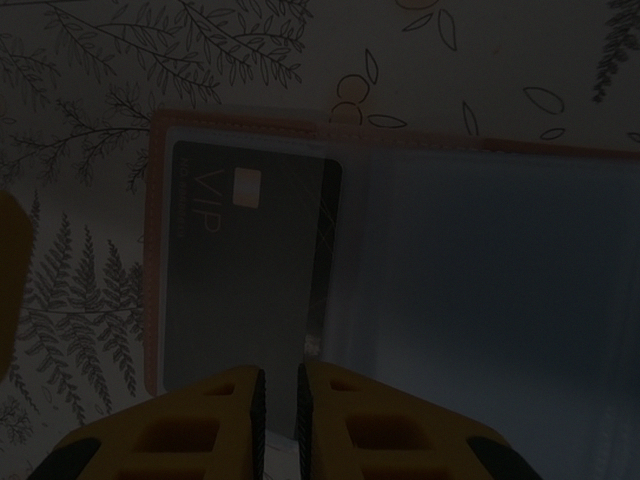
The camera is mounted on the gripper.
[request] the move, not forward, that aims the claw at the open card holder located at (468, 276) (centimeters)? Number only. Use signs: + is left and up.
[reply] -4.5, 1.0
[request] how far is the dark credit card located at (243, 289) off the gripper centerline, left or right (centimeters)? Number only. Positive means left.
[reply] 1.1
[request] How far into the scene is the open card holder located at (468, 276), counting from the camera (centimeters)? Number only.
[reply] 11.1
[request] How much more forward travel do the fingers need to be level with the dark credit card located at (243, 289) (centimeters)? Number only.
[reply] 4.8
